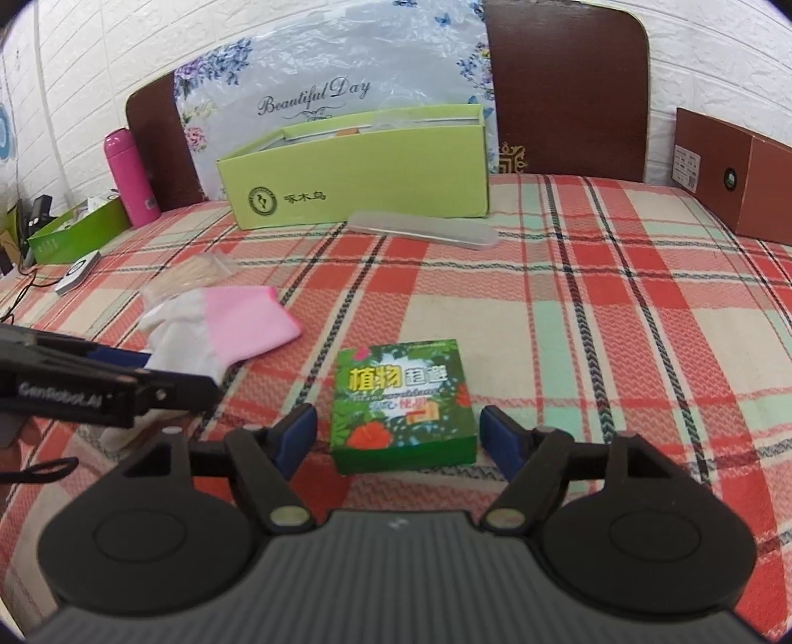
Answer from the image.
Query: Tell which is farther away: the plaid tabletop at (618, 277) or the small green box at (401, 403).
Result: plaid tabletop
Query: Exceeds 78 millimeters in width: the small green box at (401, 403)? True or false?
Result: false
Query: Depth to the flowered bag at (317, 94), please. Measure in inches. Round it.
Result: 17
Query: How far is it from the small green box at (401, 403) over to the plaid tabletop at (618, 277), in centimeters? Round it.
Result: 20
